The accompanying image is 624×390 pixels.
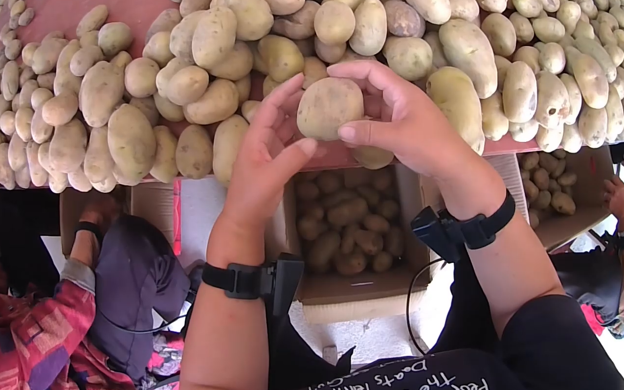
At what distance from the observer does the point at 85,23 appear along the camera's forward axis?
386 mm

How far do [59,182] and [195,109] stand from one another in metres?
0.312

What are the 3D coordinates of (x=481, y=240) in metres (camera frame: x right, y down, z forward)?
(0.168, 0.050, 0.265)

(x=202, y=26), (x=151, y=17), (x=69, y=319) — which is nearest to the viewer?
(x=202, y=26)

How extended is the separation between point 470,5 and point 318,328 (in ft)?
2.718

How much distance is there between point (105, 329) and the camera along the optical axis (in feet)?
1.438

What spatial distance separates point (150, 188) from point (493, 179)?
655 mm

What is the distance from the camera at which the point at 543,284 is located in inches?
9.61

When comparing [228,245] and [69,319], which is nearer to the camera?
[228,245]

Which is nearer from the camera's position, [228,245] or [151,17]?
[228,245]

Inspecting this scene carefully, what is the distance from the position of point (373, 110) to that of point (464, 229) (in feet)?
0.508

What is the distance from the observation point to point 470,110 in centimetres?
28.9

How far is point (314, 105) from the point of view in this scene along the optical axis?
25.9 centimetres

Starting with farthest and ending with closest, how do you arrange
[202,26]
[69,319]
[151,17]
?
[151,17], [69,319], [202,26]

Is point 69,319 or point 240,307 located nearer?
point 240,307

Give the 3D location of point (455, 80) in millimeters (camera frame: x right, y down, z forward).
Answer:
(164, -125, 295)

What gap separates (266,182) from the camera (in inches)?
10.66

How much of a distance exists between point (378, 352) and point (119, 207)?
0.793 meters

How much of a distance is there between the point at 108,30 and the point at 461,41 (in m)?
0.542

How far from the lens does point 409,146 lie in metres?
0.242

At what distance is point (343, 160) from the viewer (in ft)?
1.313

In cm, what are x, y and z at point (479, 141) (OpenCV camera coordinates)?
(22.5, -6.5, 35.4)

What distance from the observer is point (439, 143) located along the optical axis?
23.7cm
